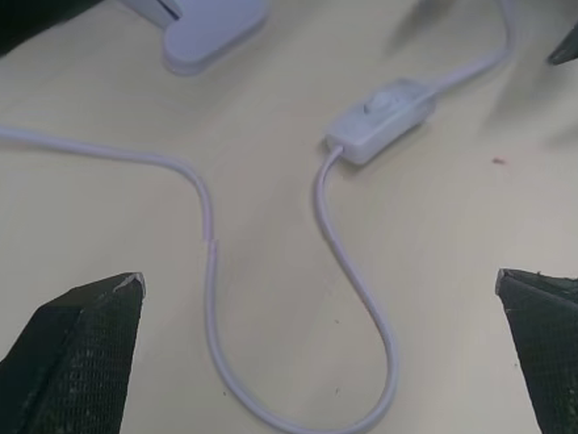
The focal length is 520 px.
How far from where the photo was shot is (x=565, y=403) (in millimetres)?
79

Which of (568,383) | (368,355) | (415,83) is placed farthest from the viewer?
(415,83)

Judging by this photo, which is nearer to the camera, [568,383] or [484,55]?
[568,383]

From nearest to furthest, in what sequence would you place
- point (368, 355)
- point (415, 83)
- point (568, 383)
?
point (568, 383), point (368, 355), point (415, 83)

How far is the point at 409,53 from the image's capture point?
1.043 feet

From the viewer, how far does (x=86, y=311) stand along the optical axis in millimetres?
76

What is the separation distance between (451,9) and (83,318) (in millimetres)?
334

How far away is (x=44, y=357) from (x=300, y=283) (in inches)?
6.60

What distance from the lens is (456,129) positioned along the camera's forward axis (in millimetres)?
283

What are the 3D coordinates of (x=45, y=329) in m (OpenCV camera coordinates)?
(-0.034, 0.016, 0.071)

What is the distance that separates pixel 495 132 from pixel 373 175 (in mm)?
76

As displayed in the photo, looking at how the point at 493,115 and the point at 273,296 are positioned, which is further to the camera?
the point at 493,115

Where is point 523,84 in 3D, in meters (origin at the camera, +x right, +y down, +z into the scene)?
(0.136, -0.076, 0.304)

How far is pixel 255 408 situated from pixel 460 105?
0.20 m

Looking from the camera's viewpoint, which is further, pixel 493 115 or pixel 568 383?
pixel 493 115

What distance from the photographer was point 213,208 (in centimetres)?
25.1

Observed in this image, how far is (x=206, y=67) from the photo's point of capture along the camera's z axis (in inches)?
12.27

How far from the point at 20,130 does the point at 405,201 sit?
0.20 metres

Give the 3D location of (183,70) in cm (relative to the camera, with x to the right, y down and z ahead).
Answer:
(-6.1, -8.5, 30.3)

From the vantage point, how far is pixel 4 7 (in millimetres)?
296

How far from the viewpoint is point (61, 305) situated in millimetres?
77

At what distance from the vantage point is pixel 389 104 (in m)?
0.27

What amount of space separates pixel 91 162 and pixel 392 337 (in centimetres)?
17.2
